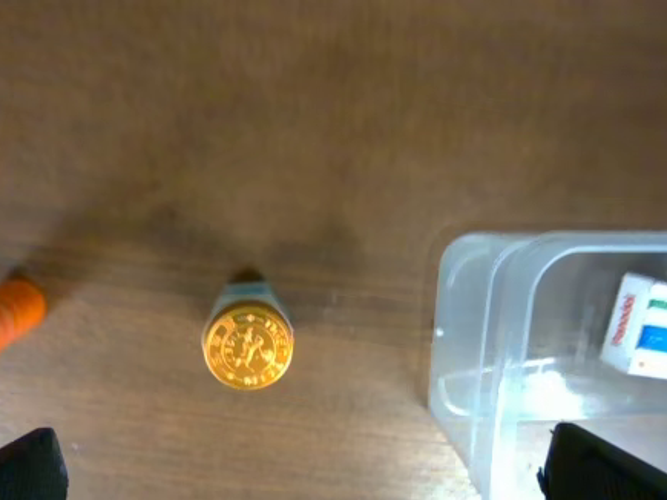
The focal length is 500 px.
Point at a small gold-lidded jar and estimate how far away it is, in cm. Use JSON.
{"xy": [249, 335], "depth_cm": 21.8}
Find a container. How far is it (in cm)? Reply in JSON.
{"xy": [528, 286], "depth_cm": 17.2}
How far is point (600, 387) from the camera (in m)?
0.30
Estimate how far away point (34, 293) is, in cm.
24.9
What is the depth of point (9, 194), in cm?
24.6
